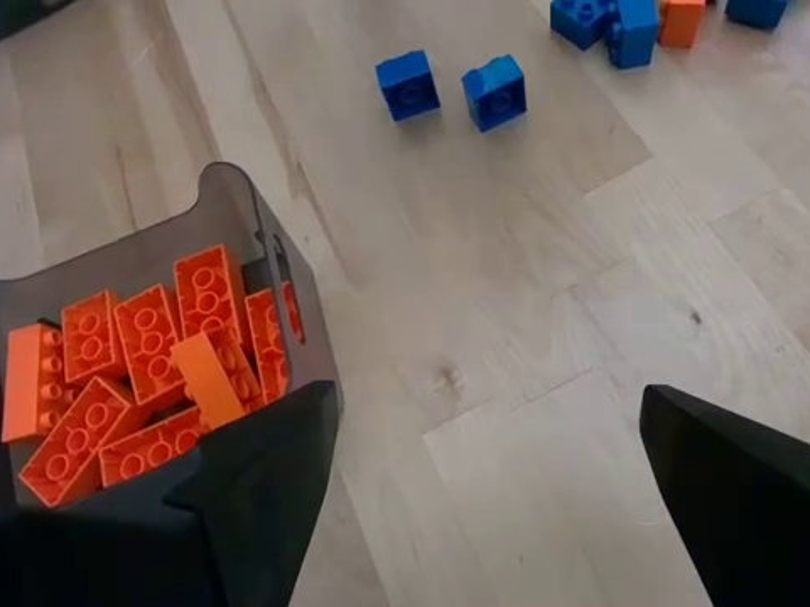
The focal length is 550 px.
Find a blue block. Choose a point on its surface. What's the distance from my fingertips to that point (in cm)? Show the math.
Where the fingertips would meet: pixel (499, 401), depth: about 10.9 cm
Blue block: pixel (405, 83), depth: about 33.1 cm
Forward = object depth - fingertip depth = 33.1 - 10.9 = 22.2 cm
Right of the fingertips: about -3.5 cm
Down from the fingertips: about -15.4 cm
Total distance = sqrt(forward^2 + right^2 + down^2) = sqrt(22.2^2 + (-3.5)^2 + (-15.4)^2) = 27.2 cm
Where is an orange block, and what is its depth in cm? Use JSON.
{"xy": [91, 339], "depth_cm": 30.9}
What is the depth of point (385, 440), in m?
0.286
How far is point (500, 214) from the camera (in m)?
0.318
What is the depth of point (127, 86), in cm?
41.4
